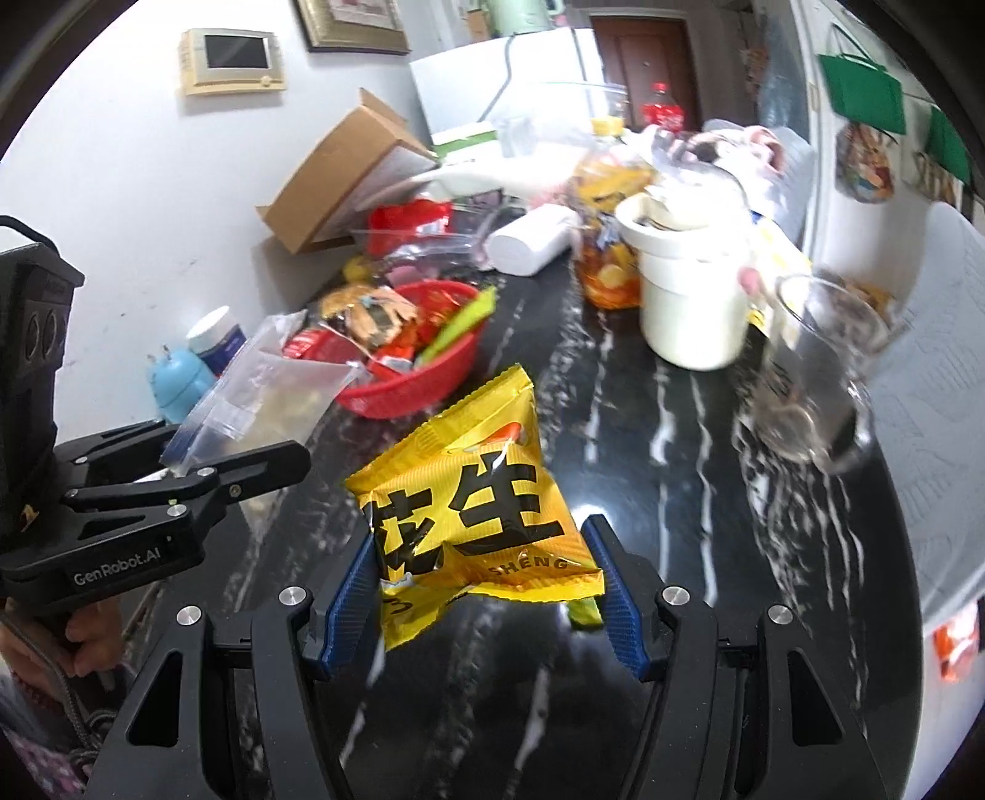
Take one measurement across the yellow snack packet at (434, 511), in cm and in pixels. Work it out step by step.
Real size: about 5.5 cm
Endpoints: (371, 528), (553, 481)
Apparent size = sqrt((553 - 371)^2 + (528 - 481)^2) = 188 px
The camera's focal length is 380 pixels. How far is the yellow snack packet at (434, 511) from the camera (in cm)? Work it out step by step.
Distance = focal length * real size / apparent size = 380 * 5.5 / 188 = 11.1 cm
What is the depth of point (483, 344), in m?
0.38
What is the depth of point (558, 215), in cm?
46.6
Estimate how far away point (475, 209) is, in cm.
52.8
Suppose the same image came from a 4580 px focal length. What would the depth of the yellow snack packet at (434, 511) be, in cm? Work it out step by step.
Distance = focal length * real size / apparent size = 4580 * 5.5 / 188 = 134.0 cm
